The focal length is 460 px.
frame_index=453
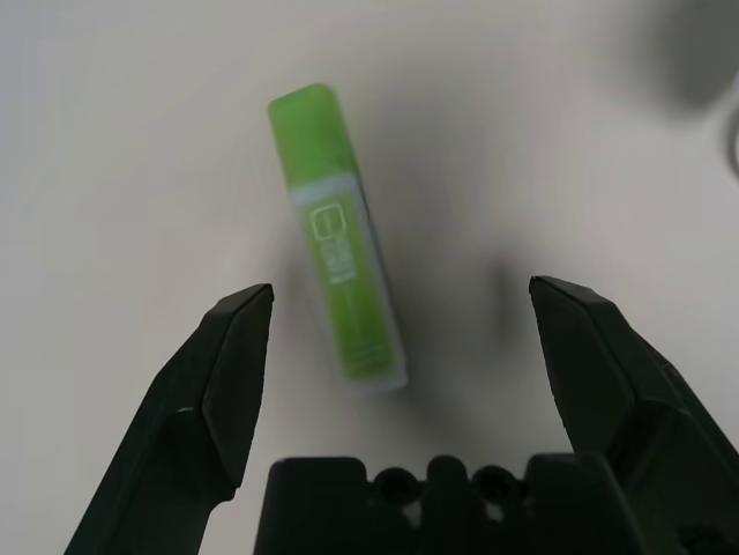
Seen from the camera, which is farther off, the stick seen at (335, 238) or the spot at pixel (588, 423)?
Between the stick seen at (335, 238) and the spot at pixel (588, 423), the one lying at greater depth is the stick seen at (335, 238).
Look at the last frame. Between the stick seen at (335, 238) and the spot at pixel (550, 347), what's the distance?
The actual distance between the stick seen at (335, 238) and the spot at pixel (550, 347) is close to 7.8 centimeters.
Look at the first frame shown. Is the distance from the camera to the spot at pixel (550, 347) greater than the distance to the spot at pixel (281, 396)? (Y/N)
N
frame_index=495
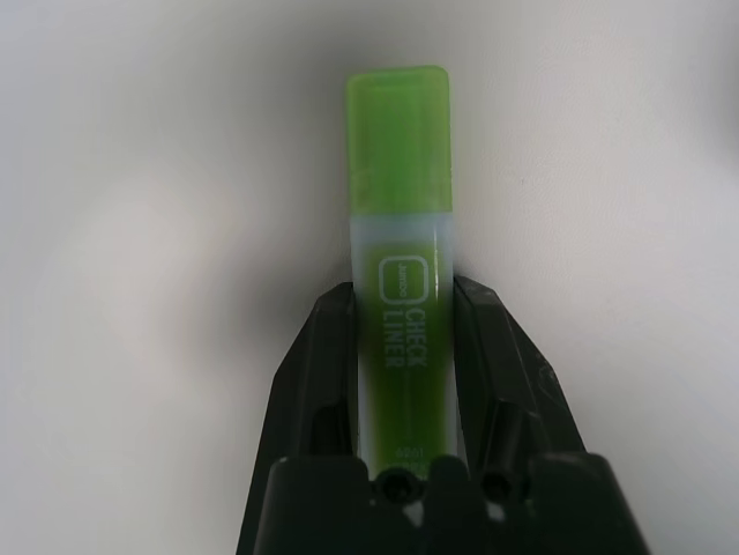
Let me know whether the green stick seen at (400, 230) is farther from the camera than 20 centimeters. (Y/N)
N
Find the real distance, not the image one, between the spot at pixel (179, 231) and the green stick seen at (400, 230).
The vector from the spot at pixel (179, 231) to the green stick seen at (400, 230) has a length of 5.8 centimeters.
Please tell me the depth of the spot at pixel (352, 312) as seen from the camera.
The spot at pixel (352, 312) sits 10.2 centimeters from the camera.
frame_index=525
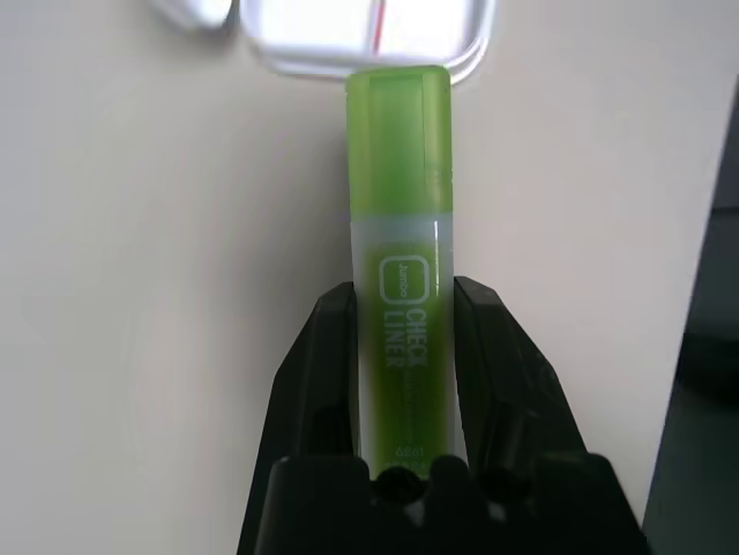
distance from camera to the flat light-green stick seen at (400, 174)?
The flat light-green stick seen at (400, 174) lies at roughly 10.3 centimeters from the camera.
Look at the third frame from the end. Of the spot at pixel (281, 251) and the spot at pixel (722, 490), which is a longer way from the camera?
Of the spot at pixel (281, 251) and the spot at pixel (722, 490), the more distant from the viewpoint is the spot at pixel (281, 251).
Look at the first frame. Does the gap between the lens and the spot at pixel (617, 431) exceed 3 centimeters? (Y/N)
Y
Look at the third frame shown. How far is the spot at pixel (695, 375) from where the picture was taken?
The camera sees the spot at pixel (695, 375) at a depth of 15.3 centimeters.
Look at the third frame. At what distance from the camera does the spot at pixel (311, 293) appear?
The photo places the spot at pixel (311, 293) at a depth of 16.8 centimeters.
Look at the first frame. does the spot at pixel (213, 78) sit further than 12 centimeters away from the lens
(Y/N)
Y
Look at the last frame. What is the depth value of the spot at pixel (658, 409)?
The photo places the spot at pixel (658, 409) at a depth of 15.6 centimeters.
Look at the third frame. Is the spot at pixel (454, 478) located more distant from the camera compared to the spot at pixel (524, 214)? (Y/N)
N
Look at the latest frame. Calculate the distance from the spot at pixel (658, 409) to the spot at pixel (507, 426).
The actual distance between the spot at pixel (658, 409) and the spot at pixel (507, 426) is close to 11.3 centimeters.
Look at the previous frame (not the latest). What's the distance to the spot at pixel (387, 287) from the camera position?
Measured from the camera, the spot at pixel (387, 287) is 10.6 centimeters away.
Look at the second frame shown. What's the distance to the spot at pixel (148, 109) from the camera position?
The z-distance from the camera to the spot at pixel (148, 109) is 11.5 centimeters.
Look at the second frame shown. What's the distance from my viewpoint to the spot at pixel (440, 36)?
The spot at pixel (440, 36) sits 10.7 centimeters from the camera.
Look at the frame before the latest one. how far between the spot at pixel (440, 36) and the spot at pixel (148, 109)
The 3D distance between the spot at pixel (440, 36) and the spot at pixel (148, 109) comes to 7.5 centimeters.
